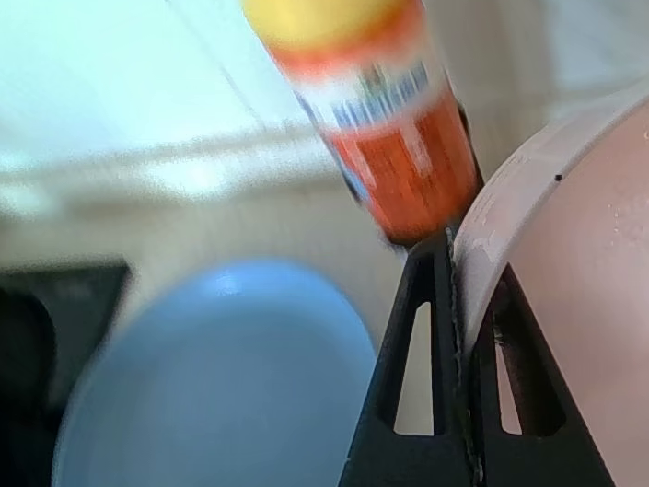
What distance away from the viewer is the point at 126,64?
409 millimetres

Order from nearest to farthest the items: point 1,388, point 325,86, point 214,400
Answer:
point 325,86 < point 214,400 < point 1,388

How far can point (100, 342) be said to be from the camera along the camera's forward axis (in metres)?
0.454

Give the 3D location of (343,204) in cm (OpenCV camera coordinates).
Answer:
(1.6, -2.7, 43.4)

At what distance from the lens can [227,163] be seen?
46.4cm

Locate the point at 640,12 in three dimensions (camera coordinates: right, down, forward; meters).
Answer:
(0.169, -0.124, 0.308)

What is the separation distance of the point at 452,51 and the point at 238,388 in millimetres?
236

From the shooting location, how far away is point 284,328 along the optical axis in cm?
36.8

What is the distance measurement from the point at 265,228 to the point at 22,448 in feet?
0.727

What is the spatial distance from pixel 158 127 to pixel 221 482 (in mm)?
255

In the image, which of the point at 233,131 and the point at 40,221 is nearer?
the point at 233,131

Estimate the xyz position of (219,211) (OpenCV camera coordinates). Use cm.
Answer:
(-8.1, -2.5, 48.8)

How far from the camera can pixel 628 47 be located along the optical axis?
324 mm

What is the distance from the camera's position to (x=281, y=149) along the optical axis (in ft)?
1.444

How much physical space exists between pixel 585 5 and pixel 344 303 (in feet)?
0.690

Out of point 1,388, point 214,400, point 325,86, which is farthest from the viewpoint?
point 1,388

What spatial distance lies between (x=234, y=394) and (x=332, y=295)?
8.3 centimetres

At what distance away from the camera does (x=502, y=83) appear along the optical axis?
0.361m

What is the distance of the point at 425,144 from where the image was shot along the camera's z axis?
23.3cm

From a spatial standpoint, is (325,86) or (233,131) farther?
(233,131)

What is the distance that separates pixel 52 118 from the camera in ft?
1.537

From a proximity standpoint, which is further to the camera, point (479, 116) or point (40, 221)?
point (40, 221)

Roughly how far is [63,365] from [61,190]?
0.540ft
